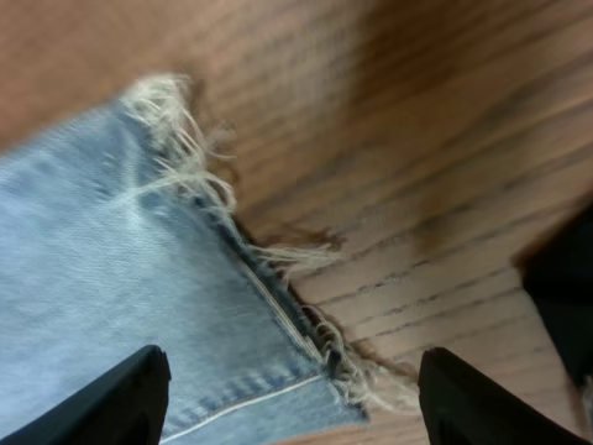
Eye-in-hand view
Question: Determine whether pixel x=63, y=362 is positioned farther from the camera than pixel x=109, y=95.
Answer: Yes

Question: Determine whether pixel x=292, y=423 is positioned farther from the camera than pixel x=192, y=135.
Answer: Yes

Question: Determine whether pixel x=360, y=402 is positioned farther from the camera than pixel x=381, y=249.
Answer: Yes

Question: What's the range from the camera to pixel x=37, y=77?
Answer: ~107 millimeters

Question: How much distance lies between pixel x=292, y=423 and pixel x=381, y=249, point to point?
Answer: ~85 millimeters

